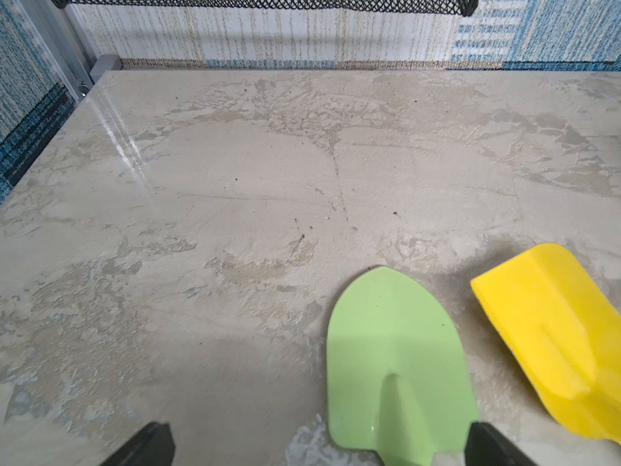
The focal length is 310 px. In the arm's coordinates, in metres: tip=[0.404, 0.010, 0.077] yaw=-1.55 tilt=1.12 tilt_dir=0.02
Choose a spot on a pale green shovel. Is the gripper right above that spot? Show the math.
Pale green shovel: pixel (395, 358)
Spot straight below the gripper: (320, 460)
Gap right in the image ~ 0.039 m
Gap up in the image ~ 0.042 m
Image right, in the arm's axes = (cos(yaw), sin(yaw)) = (cos(-1.55), sin(-1.55)) = (0.021, -1.000)
Image up, in the arm's axes = (-sin(yaw), cos(yaw)) = (1.000, 0.021)
Move = gap right * image right + gap up * image up = 0.039 * (0.021, -1.000) + 0.042 * (1.000, 0.021) = (0.043, -0.038) m
New position = tip + move = (0.404, 0.010) + (0.043, -0.038) = (0.447, -0.028) m
Distance to move = sqrt(0.043**2 + (-0.038)**2) = 0.057 m
Lined up (within 0.02 m)? 0.057 >= 0.02, so no
